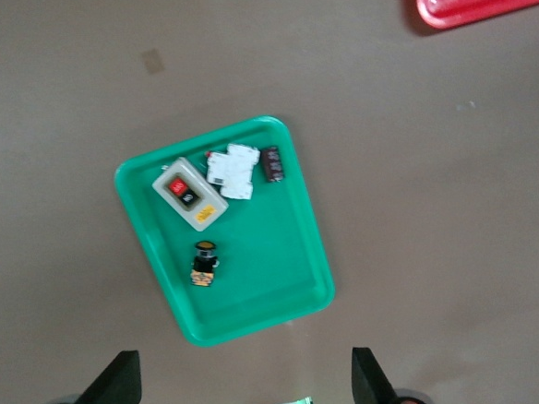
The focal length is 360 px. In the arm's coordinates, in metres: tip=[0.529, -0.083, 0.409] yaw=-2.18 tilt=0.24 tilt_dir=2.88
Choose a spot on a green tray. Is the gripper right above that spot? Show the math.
Green tray: at (272, 277)
Where the gripper would land: (241, 185)
Gap right in the picture ≈ 0.045 m
Gap up in the picture ≈ -0.164 m
Picture right, in the arm's axes = (cos(yaw), sin(yaw)) = (cos(-2.18), sin(-2.18)) = (-0.572, -0.820)
Picture up, in the arm's axes = (-sin(yaw), cos(yaw)) = (0.820, -0.572)
Move = gap right × picture right + gap up × picture up = 0.045 × (-0.572, -0.820) + (-0.164) × (0.820, -0.572) = (-0.160, 0.057) m
New position = tip + move = (0.529, -0.083) + (-0.160, 0.057) = (0.369, -0.026) m
Distance to move = √((-0.160)² + 0.057²) = 0.170 m
Lined up (within 0.02 m)? 0.170 ≥ 0.02, so no
